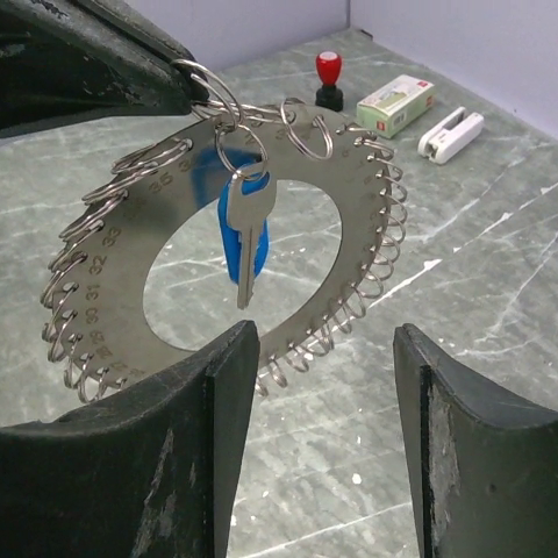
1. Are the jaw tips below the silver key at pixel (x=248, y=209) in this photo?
Yes.
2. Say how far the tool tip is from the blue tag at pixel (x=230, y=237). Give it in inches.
approx 1.8 in
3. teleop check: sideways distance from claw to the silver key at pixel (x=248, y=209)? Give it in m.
My estimate is 0.029 m to the left.
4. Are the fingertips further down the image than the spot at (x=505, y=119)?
Yes.
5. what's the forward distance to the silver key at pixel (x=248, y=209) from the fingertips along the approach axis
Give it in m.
Roughly 0.033 m.
